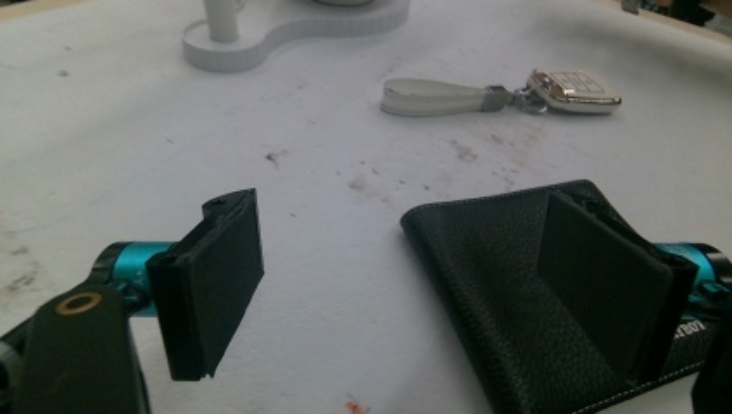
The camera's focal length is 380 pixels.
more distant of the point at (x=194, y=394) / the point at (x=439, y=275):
the point at (x=439, y=275)
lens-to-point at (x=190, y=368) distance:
7 centimeters
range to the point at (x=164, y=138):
21 centimeters
